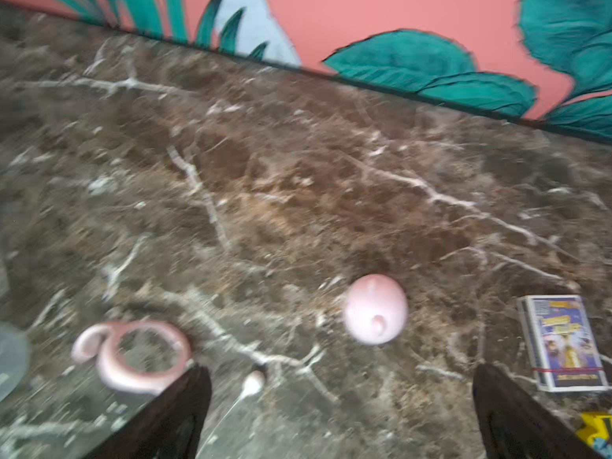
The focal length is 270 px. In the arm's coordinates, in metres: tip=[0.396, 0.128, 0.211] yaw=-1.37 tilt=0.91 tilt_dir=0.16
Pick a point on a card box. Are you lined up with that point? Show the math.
Card box: at (563, 342)
Where the gripper would land if lowered straight down: (327, 371)
Offset right in the picture ≈ 0.248 m
Offset up in the picture ≈ 0.028 m
Picture right, in the arm's axes = (cos(yaw), sin(yaw)) = (cos(-1.37), sin(-1.37)) = (0.199, -0.980)
Picture up, in the arm's axes = (-sin(yaw), cos(yaw)) = (0.980, 0.199)
Move = offset right · picture right + offset up · picture up = 0.248 · (0.199, -0.980) + 0.028 · (0.980, 0.199) = (0.077, -0.237) m
Target = tip + move = (0.396, 0.128) + (0.077, -0.237) = (0.473, -0.109) m
Length of the move = √(0.077² + (-0.237)²) = 0.249 m
Lined up (within 0.02 m)? 0.249 ≥ 0.02, so no
